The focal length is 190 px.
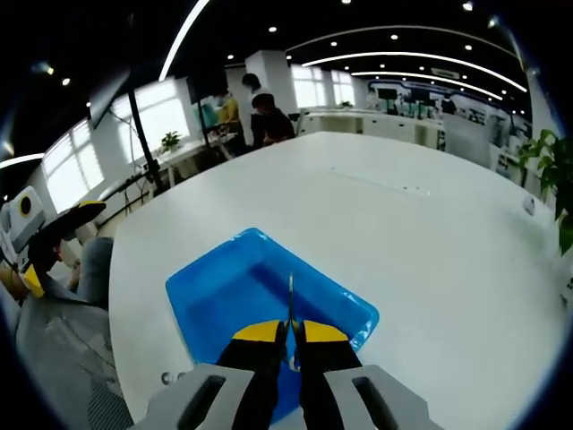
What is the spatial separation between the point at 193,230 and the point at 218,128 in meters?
1.64

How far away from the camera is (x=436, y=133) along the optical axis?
2.68 metres

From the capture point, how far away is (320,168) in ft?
1.64

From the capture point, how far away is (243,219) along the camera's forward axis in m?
0.34

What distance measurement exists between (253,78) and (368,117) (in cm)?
160.4

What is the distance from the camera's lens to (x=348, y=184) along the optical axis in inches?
15.71

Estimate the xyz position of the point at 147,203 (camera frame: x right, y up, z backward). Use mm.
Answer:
(-523, 98, -550)

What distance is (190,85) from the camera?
4.213ft

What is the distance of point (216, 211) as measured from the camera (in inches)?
15.19

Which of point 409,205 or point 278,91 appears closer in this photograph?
point 409,205

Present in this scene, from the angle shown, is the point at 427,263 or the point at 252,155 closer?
the point at 427,263

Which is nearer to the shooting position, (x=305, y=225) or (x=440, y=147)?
(x=305, y=225)

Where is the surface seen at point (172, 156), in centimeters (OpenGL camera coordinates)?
(-137.7, 87.3, -180.0)

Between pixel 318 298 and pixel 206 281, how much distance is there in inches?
4.95

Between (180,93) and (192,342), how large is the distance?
181.90 inches

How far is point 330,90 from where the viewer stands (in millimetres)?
4796

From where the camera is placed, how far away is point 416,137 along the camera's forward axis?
1853 millimetres
